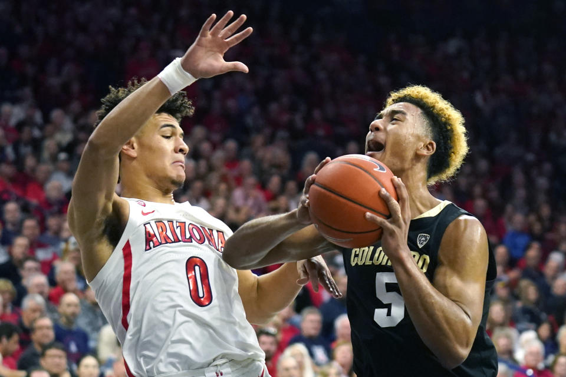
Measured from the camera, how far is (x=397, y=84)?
49.3ft

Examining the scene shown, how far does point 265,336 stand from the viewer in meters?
7.05

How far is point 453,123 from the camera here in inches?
136

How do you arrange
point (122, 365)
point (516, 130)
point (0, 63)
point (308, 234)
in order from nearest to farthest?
point (308, 234)
point (122, 365)
point (0, 63)
point (516, 130)

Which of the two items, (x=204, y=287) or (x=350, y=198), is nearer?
(x=350, y=198)

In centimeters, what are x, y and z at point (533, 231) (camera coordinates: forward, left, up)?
(1135, -377, -64)

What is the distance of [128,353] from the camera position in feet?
11.0

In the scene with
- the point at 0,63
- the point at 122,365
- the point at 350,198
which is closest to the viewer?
the point at 350,198

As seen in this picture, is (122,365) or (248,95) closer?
(122,365)

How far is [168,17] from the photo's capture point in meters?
13.6

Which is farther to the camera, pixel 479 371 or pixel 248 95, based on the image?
pixel 248 95

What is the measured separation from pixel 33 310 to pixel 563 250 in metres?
7.37

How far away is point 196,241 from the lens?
354cm

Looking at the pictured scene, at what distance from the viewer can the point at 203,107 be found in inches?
477

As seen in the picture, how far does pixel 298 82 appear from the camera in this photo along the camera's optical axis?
45.0 ft

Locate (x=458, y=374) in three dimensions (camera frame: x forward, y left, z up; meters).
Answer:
(2.93, -0.68, -0.72)

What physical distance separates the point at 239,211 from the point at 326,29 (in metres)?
7.79

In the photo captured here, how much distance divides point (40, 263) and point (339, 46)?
29.7 feet

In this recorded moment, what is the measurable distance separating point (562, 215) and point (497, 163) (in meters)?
1.81

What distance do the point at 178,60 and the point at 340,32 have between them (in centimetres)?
1316

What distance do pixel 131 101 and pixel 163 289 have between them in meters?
0.84

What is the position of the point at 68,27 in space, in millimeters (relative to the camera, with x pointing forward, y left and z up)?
(12328, 3509, 2633)

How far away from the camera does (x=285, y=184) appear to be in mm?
10547
